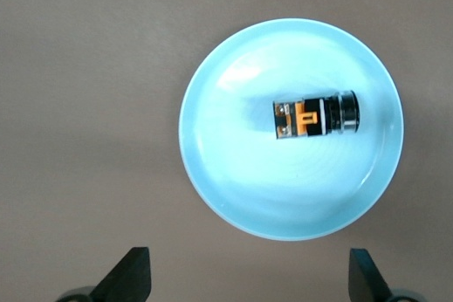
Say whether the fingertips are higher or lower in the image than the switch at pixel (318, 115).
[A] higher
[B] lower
[B]
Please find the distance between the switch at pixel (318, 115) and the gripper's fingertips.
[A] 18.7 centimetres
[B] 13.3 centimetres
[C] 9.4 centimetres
[B]
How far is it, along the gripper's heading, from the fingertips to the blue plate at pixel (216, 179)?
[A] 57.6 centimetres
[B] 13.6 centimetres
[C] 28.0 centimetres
[B]
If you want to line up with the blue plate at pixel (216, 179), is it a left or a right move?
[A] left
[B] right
[A]
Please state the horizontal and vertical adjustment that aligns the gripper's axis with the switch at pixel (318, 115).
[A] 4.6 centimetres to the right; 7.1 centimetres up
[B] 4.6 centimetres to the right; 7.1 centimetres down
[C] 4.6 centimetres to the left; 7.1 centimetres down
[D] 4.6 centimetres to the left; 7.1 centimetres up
[A]
